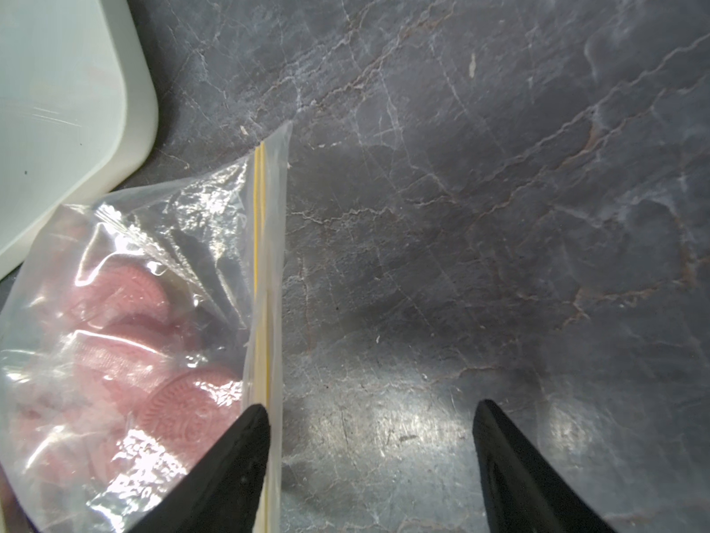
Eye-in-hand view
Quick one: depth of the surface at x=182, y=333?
14.4 cm
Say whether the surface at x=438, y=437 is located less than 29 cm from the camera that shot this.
yes
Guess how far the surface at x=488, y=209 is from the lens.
11.0 cm
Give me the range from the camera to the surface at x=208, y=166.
16.0 cm
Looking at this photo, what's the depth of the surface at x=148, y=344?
13.9 cm
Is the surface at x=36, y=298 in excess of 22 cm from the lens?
no
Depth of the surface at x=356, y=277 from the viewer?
13.2 cm
